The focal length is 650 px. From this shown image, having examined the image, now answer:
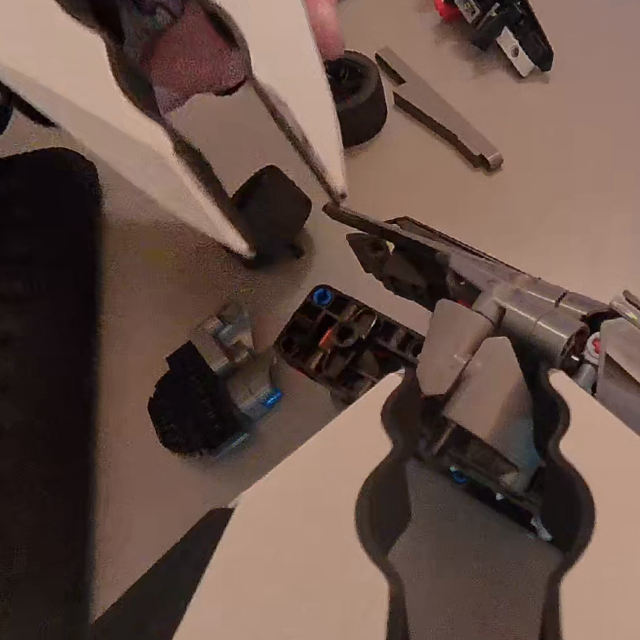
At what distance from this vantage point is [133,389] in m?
0.317

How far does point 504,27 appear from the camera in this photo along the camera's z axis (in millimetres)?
363

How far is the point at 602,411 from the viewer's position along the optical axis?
106 mm

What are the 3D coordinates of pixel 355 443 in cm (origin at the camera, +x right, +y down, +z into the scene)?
(0.6, 2.1, 10.7)

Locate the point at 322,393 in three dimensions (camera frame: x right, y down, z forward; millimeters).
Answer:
(3, 34, 291)

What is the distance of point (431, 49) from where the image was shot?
390mm

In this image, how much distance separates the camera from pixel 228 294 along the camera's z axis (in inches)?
13.10

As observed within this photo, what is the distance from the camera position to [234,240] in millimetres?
162

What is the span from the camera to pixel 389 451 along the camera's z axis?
0.340ft

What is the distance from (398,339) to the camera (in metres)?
0.177

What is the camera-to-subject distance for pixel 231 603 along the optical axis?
0.255 feet
